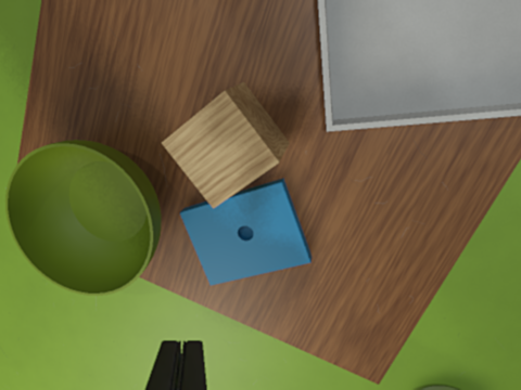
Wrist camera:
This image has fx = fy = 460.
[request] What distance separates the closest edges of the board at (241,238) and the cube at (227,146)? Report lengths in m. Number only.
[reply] 0.006
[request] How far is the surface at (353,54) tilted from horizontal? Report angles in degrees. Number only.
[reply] 0
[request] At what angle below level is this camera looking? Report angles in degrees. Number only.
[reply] 68
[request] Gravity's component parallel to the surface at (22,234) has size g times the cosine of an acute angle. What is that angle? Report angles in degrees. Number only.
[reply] 3
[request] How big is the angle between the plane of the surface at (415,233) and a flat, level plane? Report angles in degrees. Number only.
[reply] 0
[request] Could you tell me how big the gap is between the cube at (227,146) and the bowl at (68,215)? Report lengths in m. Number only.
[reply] 0.033
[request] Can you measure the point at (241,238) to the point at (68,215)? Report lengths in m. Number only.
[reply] 0.135
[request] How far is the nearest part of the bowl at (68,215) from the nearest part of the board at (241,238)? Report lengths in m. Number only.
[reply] 0.014
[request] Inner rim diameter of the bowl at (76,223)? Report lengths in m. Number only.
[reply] 0.104
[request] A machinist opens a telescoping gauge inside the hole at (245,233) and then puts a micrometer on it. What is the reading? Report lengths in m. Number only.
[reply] 0.011
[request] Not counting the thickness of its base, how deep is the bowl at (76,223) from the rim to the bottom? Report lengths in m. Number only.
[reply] 0.042
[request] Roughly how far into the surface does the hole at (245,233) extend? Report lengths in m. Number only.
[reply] 0.007
